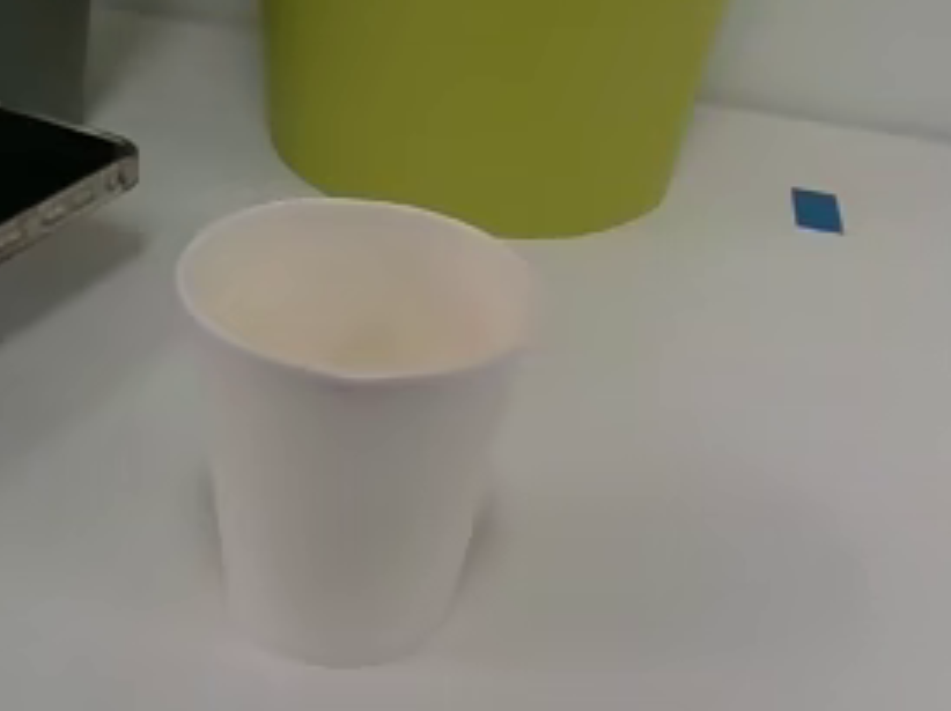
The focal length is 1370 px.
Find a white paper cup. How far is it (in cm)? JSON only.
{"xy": [355, 397], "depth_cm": 24.7}
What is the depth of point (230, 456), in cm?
26.9
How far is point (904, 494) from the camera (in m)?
0.389
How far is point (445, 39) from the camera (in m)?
0.435
